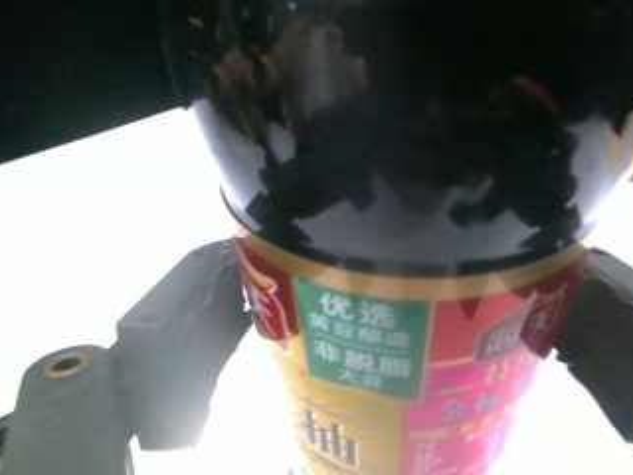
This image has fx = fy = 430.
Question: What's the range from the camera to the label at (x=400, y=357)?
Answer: 0.056 m

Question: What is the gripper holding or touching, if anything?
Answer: A dark bottle with a colourful label

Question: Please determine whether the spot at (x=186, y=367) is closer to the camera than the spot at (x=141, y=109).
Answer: Yep

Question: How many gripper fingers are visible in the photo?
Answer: Two

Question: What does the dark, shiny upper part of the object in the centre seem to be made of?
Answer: Glass or plastic

